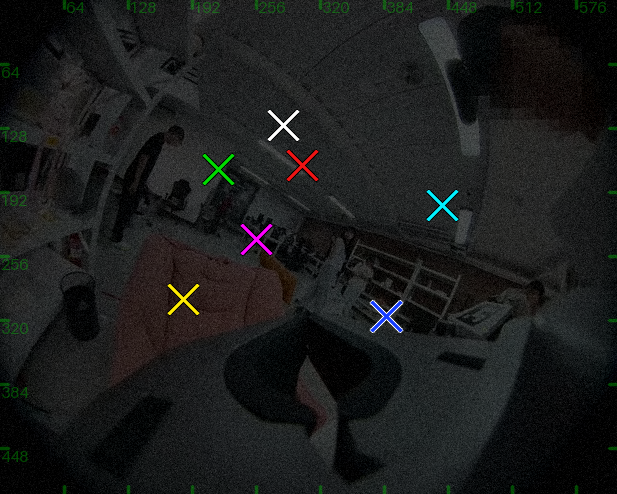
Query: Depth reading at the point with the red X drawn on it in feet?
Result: approximately 11.9 feet
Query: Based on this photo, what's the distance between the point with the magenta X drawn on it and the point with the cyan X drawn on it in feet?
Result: approximately 16.6 feet
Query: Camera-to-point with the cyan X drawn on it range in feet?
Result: approximately 7.1 feet
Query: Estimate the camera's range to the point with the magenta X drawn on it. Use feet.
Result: approximately 15.5 feet
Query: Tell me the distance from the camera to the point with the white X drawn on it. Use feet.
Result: approximately 7.7 feet
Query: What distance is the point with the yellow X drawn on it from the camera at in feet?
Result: approximately 1.4 feet
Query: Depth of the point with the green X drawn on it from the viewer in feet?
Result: approximately 11.8 feet
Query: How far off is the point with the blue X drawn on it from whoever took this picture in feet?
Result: approximately 10.9 feet
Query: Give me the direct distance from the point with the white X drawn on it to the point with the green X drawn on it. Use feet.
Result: approximately 8.3 feet
